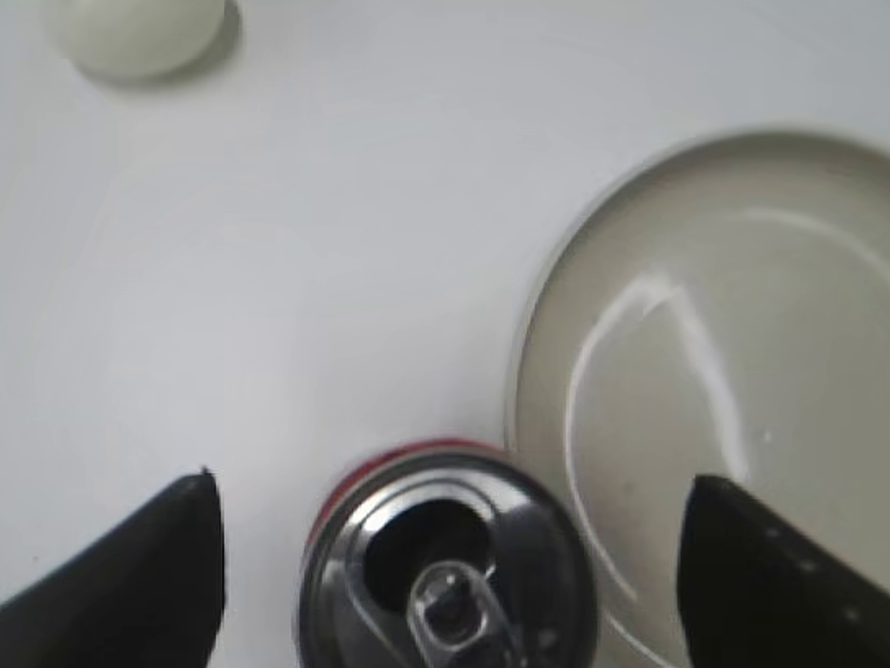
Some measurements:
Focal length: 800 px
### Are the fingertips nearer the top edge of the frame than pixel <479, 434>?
No.

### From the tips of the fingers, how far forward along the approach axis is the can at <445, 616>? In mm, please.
Around 26 millimeters to go.

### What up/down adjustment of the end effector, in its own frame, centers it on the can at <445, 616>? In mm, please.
Move 36 millimeters down.

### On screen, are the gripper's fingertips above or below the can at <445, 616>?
The gripper's fingertips appear above the can at <445, 616> in the image.

